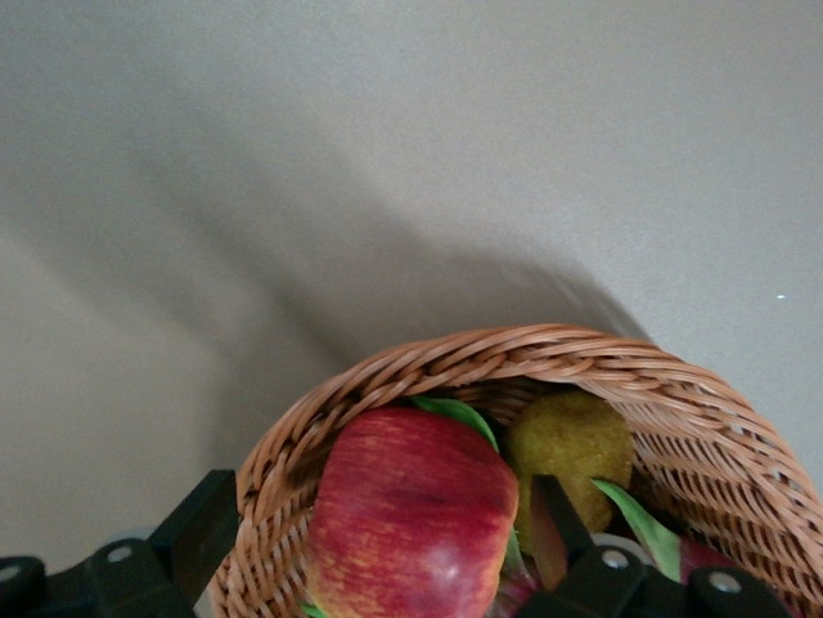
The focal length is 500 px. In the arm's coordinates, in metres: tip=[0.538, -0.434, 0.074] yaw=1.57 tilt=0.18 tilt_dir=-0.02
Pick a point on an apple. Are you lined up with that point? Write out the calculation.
Apple: pixel (416, 502)
Spot straight below the gripper: (384, 503)
Gap right in the picture ≈ 0.010 m
Gap up in the picture ≈ 0.004 m
Picture right, in the arm's axes = (cos(yaw), sin(yaw)) = (cos(1.57), sin(1.57)) = (0.001, 1.000)
Picture up, in the arm's axes = (-sin(yaw), cos(yaw)) = (-1.000, 0.001)
Move = gap right × picture right + gap up × picture up = 0.010 × (0.001, 1.000) + 0.004 × (-1.000, 0.001) = (-0.004, 0.010) m
Target = tip + move = (0.538, -0.434) + (-0.004, 0.010) = (0.534, -0.424) m
Length of the move = √((-0.004)² + 0.010²) = 0.011 m
Lined up (within 0.02 m)? 0.011 < 0.02, so yes
